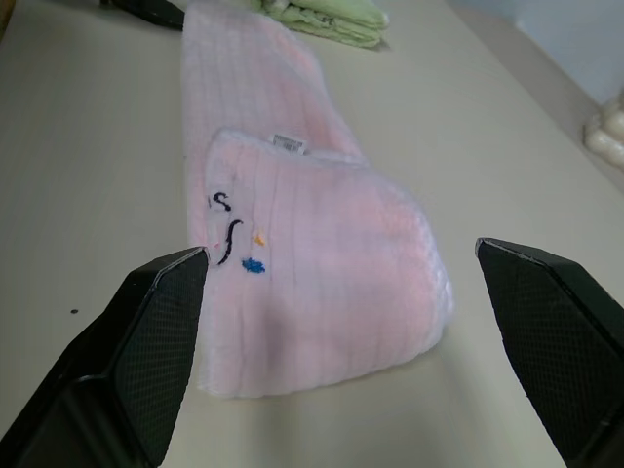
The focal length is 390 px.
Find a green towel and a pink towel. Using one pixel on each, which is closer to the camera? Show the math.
Green towel: at (328, 19), depth ≈ 41.9 cm
Pink towel: at (292, 254), depth ≈ 20.0 cm
Comparison: 20.0 < 41.9
Closer to the camera: pink towel
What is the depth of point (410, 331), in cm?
19.3
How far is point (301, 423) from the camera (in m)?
0.17
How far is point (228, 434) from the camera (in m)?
0.16
